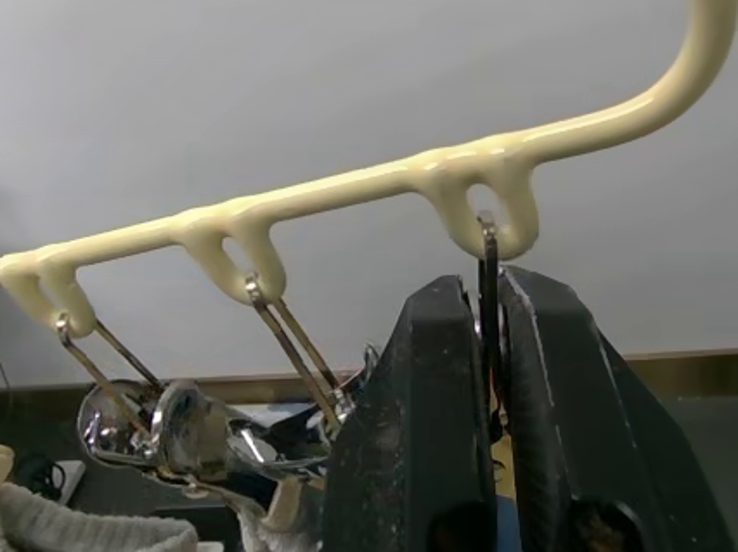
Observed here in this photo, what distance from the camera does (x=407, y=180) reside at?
0.366 ft

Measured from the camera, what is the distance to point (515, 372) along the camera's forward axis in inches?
3.18

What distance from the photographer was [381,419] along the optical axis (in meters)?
0.070

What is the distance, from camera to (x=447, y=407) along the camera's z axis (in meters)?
0.069

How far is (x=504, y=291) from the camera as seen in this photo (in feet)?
0.303

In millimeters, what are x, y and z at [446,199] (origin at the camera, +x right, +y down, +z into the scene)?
(13, -12, 110)

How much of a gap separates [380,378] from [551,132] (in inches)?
2.03

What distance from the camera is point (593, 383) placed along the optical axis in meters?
0.070

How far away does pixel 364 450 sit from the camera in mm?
68

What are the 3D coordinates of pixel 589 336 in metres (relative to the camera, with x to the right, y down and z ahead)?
(0.025, 0.007, 0.077)

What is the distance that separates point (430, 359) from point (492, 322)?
19mm

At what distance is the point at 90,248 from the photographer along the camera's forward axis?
0.150 m

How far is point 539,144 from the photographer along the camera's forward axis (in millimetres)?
104

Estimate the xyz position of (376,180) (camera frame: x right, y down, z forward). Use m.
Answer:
(0.001, -0.016, 0.116)
